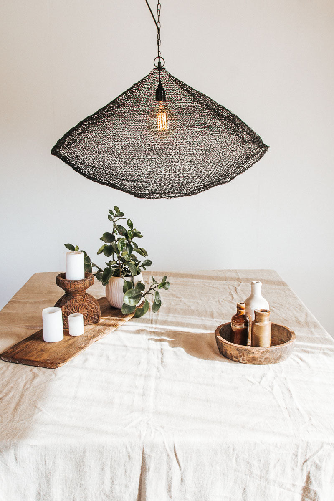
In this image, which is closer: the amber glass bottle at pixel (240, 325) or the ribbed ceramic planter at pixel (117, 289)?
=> The amber glass bottle.
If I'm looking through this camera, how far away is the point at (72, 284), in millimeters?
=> ~2347 mm.
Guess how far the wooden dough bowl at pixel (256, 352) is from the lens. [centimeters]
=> ~208.0 cm.
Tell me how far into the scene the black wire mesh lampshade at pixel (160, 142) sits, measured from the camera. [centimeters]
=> ~259.7 cm.
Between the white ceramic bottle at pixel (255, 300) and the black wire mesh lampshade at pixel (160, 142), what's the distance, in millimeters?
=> ~790 mm.
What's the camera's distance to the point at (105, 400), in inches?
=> ~75.6 in.
